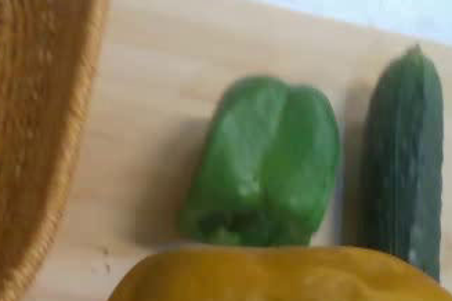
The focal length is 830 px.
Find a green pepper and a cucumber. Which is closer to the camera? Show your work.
Green pepper: pixel (263, 184), depth ≈ 36.8 cm
Cucumber: pixel (404, 123), depth ≈ 40.9 cm
Depths: 36.8 < 40.9
Closer to the camera: green pepper
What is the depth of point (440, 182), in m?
0.407
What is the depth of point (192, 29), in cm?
45.7
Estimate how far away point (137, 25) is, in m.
0.451
